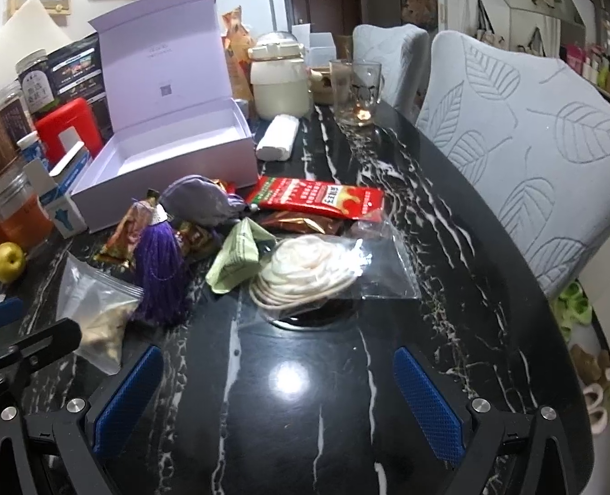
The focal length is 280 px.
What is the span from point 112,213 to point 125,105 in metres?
0.253

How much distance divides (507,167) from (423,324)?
274mm

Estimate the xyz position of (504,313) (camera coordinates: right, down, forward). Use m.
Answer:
(0.160, 0.049, 0.176)

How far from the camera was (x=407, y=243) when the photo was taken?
233 mm

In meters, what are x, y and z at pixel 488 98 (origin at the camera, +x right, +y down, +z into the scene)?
(0.286, -0.230, 0.314)

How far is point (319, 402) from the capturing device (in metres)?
0.144

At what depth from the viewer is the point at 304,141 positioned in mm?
392

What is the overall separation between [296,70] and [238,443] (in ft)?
1.568

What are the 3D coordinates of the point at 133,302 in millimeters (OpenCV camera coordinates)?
(-120, 38, 168)

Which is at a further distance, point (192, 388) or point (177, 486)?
point (192, 388)

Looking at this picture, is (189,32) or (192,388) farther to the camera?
(189,32)

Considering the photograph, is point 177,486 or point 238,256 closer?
point 177,486

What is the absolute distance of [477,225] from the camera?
0.822 feet

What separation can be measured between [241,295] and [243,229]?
49 millimetres

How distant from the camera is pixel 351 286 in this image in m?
0.172

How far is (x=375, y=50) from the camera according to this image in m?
0.686

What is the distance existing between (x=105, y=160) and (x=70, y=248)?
0.161 meters

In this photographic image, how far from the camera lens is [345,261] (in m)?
0.185

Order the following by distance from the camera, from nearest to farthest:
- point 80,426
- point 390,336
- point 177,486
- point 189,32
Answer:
1. point 80,426
2. point 177,486
3. point 390,336
4. point 189,32

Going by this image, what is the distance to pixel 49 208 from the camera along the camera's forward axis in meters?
0.233

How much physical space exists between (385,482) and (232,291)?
6.59 inches

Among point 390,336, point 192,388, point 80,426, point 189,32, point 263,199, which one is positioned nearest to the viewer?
point 80,426

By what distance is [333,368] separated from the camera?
159mm
